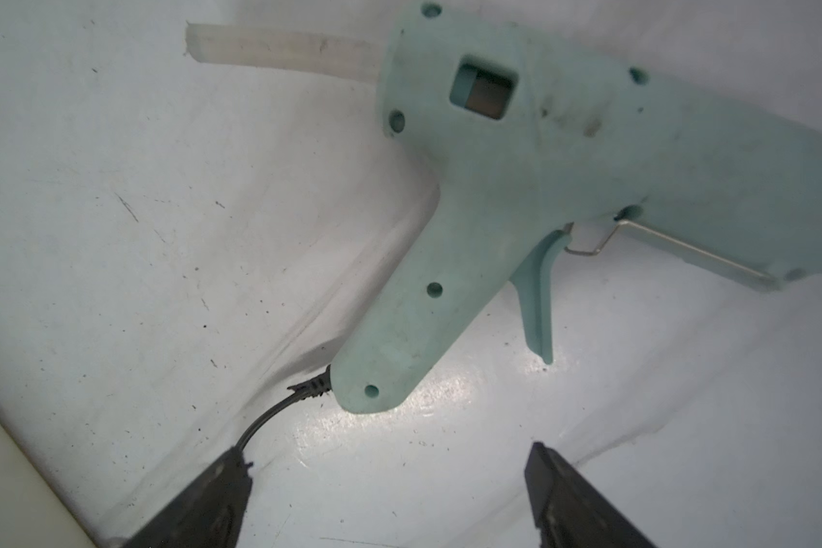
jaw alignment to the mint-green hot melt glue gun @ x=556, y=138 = Right: 44 mm, up: 81 mm
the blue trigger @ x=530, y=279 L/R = Right
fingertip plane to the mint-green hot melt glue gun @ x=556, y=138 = 33 mm
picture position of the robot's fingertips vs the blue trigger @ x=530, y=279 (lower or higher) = Lower
